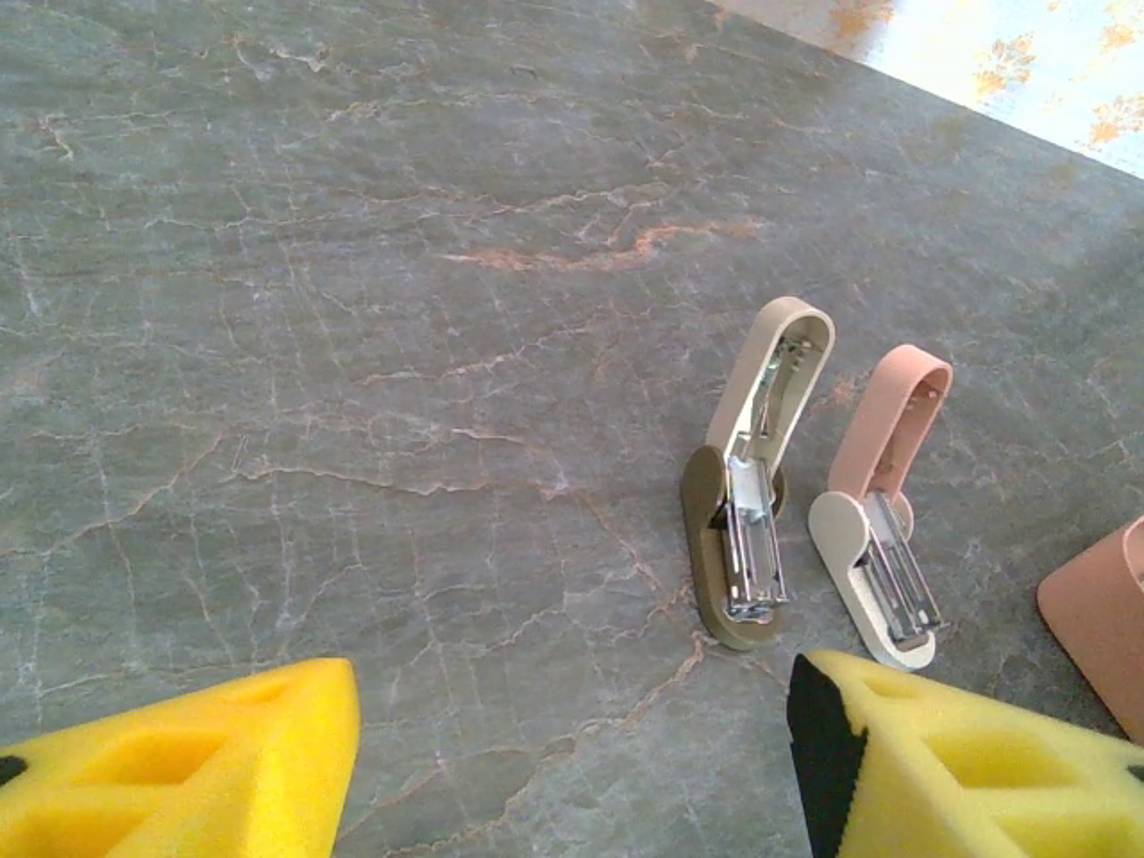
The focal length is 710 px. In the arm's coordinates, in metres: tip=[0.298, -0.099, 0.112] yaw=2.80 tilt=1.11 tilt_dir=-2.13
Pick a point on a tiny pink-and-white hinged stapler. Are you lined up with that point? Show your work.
Tiny pink-and-white hinged stapler: at (860, 522)
Going straight down, the gripper lands at: (409, 795)
Gap right in the image ≈ 0.140 m
Gap up in the image ≈ 0.089 m
Image right, in the arm's axes = (cos(yaw), sin(yaw)) = (cos(2.80), sin(2.80)) = (-0.942, 0.335)
Image up, in the arm's axes = (-sin(yaw), cos(yaw)) = (-0.335, -0.942)
Move = gap right × image right + gap up × image up = 0.140 × (-0.942, 0.335) + 0.089 × (-0.335, -0.942) = (-0.162, -0.037) m
New position = tip + move = (0.298, -0.099) + (-0.162, -0.037) = (0.136, -0.136) m
Distance to move = √((-0.162)² + (-0.037)²) = 0.166 m
Lined up (within 0.02 m)? 0.166 ≥ 0.02, so no
